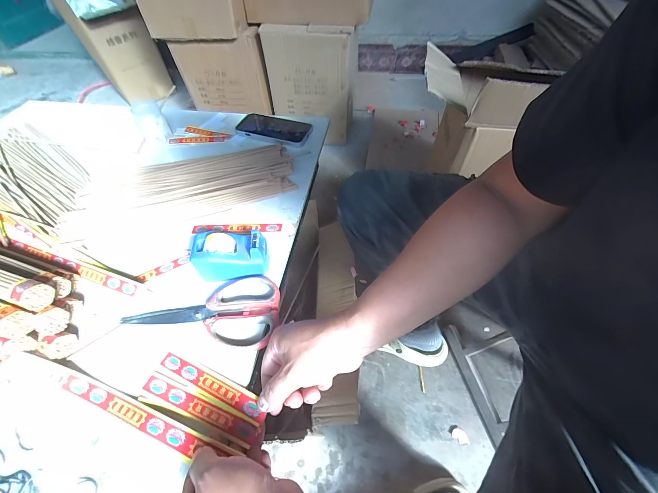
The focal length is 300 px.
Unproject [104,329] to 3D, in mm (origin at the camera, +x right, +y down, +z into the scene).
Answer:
(-295, 110, 389)

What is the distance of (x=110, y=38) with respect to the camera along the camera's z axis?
135.7cm

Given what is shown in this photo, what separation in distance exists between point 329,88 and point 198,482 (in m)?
1.189

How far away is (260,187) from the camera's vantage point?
0.512 meters

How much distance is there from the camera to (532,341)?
0.405 metres

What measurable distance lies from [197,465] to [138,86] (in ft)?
6.037

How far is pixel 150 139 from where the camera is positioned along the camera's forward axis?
62.5 cm

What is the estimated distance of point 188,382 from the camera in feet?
1.138

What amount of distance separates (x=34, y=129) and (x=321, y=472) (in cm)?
101.0

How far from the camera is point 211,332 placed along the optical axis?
0.372 metres

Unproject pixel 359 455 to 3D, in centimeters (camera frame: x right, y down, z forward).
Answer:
(6.8, 46.3, 65.5)

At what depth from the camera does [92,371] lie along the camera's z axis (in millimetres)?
359

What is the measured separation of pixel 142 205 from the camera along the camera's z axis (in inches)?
19.67

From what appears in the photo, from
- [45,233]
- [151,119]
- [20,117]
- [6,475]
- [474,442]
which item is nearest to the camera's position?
[6,475]

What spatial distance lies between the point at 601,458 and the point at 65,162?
3.054ft

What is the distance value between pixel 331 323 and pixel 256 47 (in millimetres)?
1078

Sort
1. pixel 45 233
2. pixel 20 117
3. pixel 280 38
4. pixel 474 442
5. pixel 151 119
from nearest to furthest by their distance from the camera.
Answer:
pixel 45 233 < pixel 151 119 < pixel 474 442 < pixel 20 117 < pixel 280 38

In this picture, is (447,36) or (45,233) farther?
(447,36)

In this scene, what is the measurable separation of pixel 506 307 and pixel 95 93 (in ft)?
7.452

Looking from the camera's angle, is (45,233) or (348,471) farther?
(348,471)

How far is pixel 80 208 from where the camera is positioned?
51.3 cm

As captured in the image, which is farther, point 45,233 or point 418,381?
point 418,381

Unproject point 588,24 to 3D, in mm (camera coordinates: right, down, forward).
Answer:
(921, -789, 1053)
